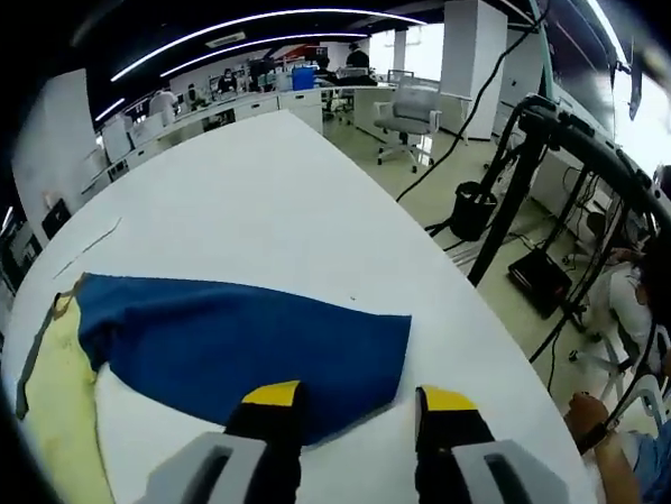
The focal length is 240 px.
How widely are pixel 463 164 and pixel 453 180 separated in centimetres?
54.0

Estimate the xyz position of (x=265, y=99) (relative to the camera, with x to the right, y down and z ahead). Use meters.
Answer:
(-0.660, -1.406, 1.778)

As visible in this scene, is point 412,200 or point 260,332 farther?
point 412,200

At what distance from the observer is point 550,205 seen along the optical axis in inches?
58.53

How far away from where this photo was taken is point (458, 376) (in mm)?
119

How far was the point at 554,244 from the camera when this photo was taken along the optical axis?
1.236 m

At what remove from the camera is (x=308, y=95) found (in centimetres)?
188.8

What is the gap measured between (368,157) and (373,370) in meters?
2.378

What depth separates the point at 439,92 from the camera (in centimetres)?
182.7

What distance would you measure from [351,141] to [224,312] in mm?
2869

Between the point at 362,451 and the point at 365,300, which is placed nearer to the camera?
the point at 362,451

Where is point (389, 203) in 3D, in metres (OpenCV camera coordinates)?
(0.060, -0.055, 0.258)

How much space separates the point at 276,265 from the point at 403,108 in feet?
8.216

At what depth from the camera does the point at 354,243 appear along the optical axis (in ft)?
0.703

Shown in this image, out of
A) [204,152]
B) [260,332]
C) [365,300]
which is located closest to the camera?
[260,332]

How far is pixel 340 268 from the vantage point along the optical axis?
0.193 metres

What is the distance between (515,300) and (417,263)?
1.177 m

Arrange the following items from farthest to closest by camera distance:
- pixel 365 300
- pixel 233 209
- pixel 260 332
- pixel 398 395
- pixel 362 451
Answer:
pixel 233 209 → pixel 365 300 → pixel 260 332 → pixel 398 395 → pixel 362 451

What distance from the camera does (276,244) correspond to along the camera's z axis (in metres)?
0.223

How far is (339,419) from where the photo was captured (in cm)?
10.6

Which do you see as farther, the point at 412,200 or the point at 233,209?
the point at 412,200

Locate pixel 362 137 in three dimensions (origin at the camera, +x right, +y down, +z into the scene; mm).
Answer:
(325, -1485, 2795)

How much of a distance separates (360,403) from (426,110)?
2512 millimetres
